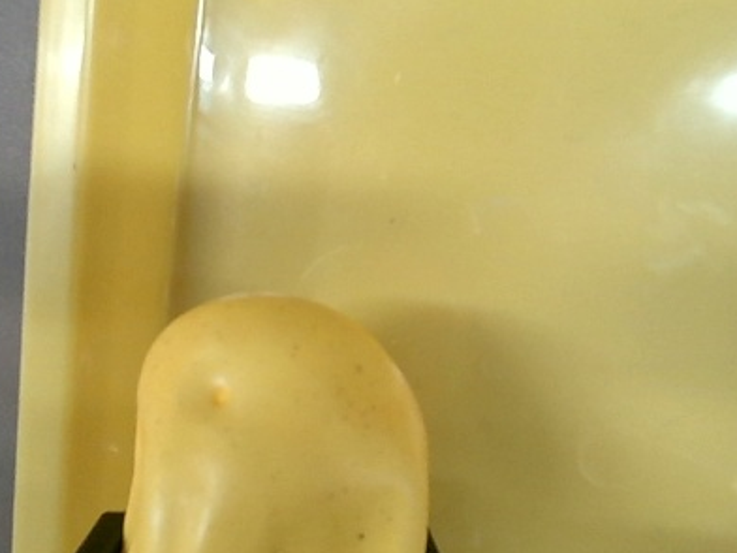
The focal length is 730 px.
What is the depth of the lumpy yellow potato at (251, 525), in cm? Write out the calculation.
Actual span ≈ 5.2 cm
Edge pixels: (129, 513), (424, 544)
Apparent span = √((424 − 129)² + (544 − 513)²) = 297 px
Distance from the camera = focal length × actual span ÷ apparent span = 730 × 5.2 ÷ 297 = 12.8 cm
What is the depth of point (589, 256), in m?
0.176
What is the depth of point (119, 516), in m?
0.158
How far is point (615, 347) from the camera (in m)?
0.178
